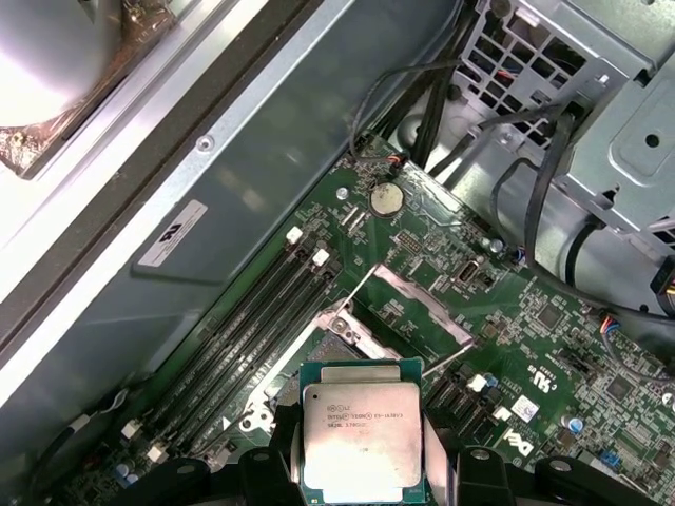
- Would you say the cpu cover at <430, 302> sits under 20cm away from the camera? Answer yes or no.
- no
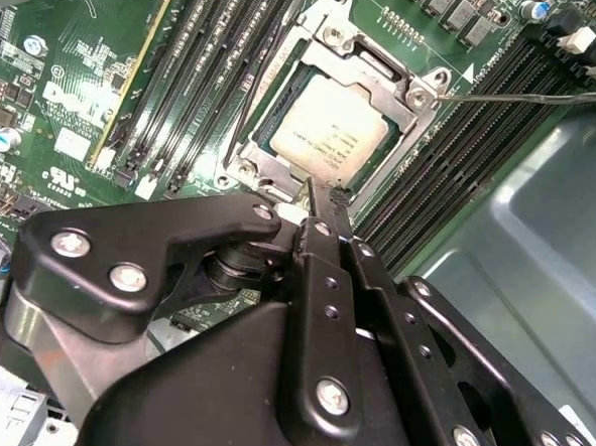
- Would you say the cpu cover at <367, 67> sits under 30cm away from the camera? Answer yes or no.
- yes
